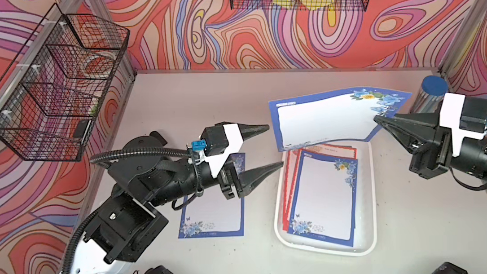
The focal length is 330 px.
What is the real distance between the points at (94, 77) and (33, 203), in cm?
32.7
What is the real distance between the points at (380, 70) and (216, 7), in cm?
65.0
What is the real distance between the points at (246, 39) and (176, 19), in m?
0.242
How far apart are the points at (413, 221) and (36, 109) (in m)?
0.958
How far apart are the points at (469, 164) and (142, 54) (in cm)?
110.6
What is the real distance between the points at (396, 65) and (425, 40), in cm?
14.3
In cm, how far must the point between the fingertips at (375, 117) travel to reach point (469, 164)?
13.2
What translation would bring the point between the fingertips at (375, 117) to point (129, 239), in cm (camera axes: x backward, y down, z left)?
4.2, 15.9, 33.9
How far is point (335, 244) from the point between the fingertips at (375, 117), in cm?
48.2
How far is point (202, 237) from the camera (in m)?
0.850
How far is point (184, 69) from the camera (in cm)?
125.7
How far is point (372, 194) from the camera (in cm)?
85.0
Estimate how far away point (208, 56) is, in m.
1.219
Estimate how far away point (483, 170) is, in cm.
44.2
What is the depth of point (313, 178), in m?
0.941
